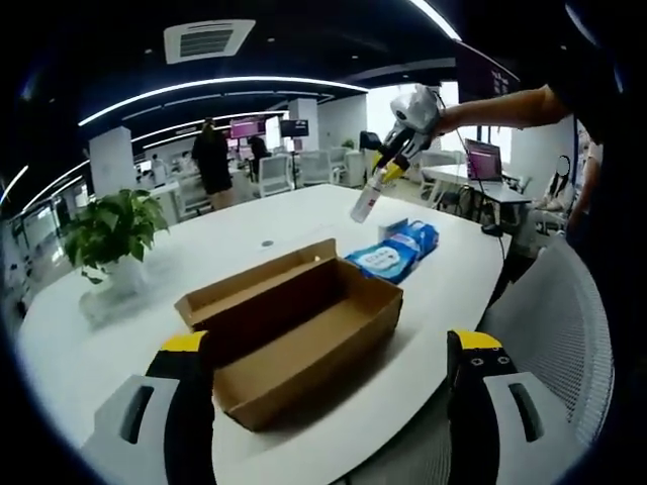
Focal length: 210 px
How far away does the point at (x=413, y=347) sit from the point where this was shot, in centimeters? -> That's 30.5 centimeters.
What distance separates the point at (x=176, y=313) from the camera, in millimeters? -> 372 millimeters, roughly.
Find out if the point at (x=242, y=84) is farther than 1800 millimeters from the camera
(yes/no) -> Yes
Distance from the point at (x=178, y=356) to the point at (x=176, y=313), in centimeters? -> Just about 43.4 centimeters.
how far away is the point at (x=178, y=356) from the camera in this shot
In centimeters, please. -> I'd estimate 6.6 centimeters.
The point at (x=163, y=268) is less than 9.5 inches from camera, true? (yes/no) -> No
